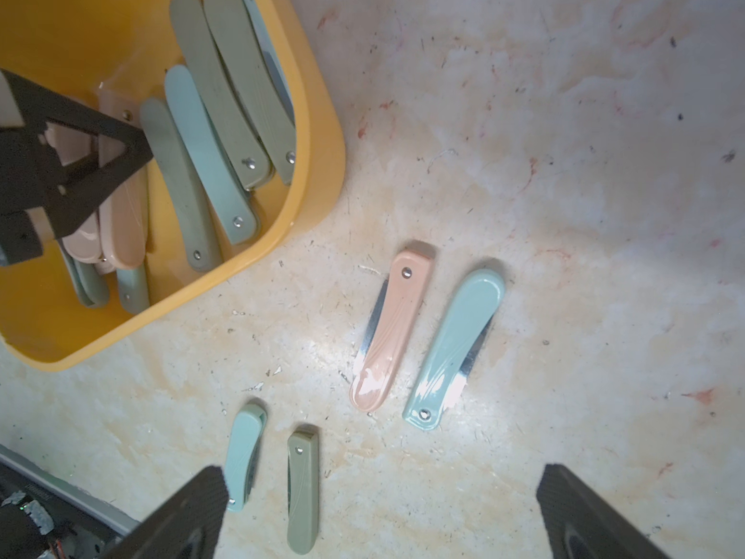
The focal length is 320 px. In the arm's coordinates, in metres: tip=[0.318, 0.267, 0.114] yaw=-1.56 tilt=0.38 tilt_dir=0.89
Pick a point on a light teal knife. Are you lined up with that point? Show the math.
Light teal knife: pixel (460, 333)
Going straight down, the gripper lands at: (436, 346)
Offset right in the picture: about 0.013 m
Offset up in the picture: about 0.009 m
Picture right, in the arm's axes = (cos(yaw), sin(yaw)) = (cos(-1.56), sin(-1.56)) = (0.011, -1.000)
Picture up, in the arm's axes = (-sin(yaw), cos(yaw)) = (1.000, 0.011)
Move = offset right * picture right + offset up * picture up = 0.013 * (0.011, -1.000) + 0.009 * (1.000, 0.011) = (0.009, -0.013) m
New position = tip + move = (0.318, 0.267) + (0.009, -0.013) = (0.327, 0.254) m
Distance to move = sqrt(0.009^2 + (-0.013)^2) = 0.016 m
Lined up (within 0.02 m)? 0.016 < 0.02, so yes
